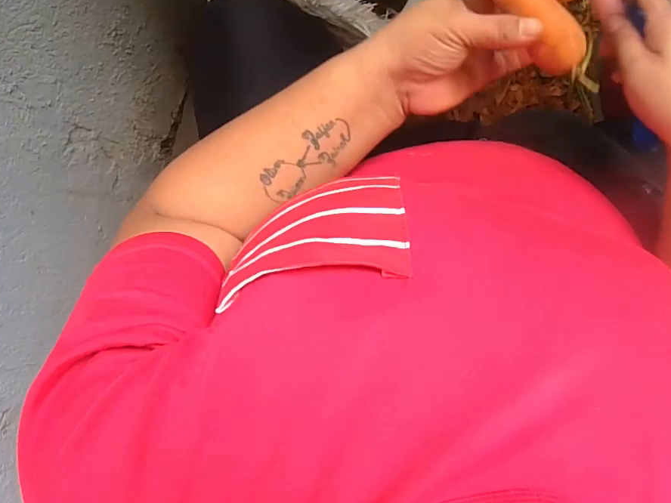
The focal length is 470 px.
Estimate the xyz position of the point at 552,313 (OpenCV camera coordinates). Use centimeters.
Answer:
(10.4, 3.3, 20.9)

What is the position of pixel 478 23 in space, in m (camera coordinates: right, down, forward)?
(0.082, -0.136, 0.244)

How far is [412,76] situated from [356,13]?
320 millimetres

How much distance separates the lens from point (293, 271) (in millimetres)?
223

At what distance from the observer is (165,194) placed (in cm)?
33.9

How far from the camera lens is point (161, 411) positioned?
0.183m

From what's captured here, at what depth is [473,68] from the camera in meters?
0.303

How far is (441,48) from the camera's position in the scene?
0.849 feet

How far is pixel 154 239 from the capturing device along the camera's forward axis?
0.932ft

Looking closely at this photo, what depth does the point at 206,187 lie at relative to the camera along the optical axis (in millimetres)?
328

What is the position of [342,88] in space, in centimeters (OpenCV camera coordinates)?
(0.3, -10.7, 29.6)

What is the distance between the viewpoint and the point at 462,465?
17.0 centimetres

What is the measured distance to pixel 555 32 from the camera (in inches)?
9.26
